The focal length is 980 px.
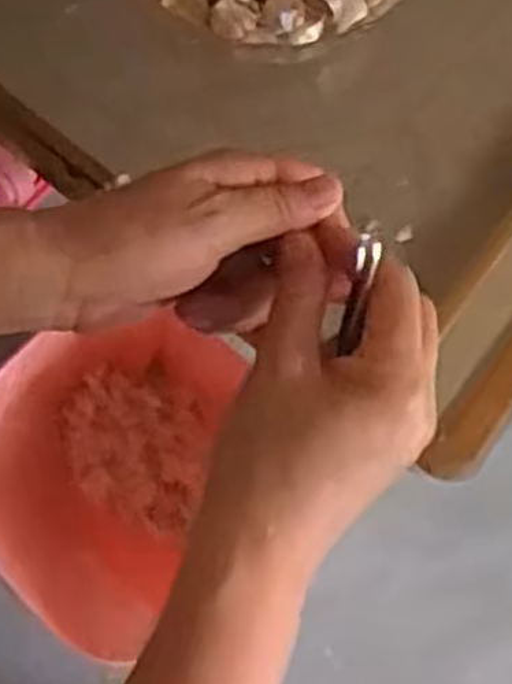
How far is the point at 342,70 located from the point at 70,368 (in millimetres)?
490

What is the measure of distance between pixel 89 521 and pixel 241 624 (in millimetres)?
372

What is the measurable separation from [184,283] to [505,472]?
0.620 metres

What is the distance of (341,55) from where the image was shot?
3.438 ft

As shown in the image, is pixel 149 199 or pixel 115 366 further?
pixel 115 366

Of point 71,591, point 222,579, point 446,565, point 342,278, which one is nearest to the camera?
point 222,579

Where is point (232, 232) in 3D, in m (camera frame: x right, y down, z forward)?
(-0.009, -0.042, 0.375)

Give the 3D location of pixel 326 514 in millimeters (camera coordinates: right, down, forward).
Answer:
(24, 59, 360)

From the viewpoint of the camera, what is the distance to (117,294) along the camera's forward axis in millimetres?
377

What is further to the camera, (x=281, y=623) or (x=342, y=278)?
(x=342, y=278)

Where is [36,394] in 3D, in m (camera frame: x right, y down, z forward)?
(-0.159, 0.037, 0.716)

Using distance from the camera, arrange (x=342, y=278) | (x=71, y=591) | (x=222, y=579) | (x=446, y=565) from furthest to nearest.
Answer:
(x=446, y=565) → (x=71, y=591) → (x=342, y=278) → (x=222, y=579)

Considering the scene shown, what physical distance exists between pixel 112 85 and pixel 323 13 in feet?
1.953

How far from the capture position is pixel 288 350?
1.208ft

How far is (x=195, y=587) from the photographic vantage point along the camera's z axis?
0.346m

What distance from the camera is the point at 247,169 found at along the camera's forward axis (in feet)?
1.277

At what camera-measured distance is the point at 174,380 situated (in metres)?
0.853

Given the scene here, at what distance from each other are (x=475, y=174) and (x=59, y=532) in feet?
1.723

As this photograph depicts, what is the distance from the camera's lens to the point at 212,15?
0.483m

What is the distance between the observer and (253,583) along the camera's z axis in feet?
1.136

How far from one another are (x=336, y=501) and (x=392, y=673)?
0.595 metres

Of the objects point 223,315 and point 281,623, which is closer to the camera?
point 281,623

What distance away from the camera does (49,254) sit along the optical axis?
0.360m
